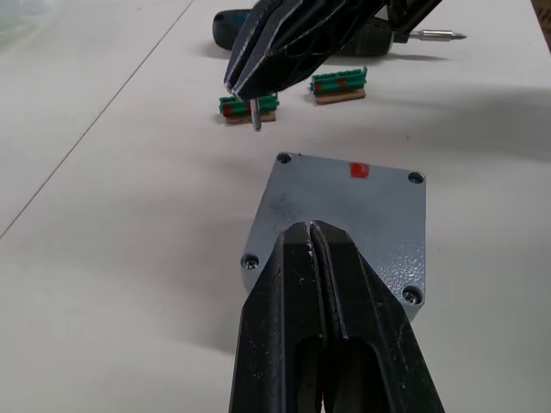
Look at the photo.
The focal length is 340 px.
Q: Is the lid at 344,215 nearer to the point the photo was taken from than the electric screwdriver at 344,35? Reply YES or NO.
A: NO
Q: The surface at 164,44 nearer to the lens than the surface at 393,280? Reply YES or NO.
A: NO
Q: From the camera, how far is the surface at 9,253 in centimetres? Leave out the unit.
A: 22.0
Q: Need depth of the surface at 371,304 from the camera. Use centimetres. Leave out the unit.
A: 6.2
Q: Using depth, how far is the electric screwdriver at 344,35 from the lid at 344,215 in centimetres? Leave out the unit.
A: 7.2
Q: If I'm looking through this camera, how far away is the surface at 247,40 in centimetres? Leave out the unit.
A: 12.2
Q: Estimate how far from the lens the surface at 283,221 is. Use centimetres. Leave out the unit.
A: 15.0
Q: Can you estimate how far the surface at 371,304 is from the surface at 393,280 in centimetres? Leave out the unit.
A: 7.4
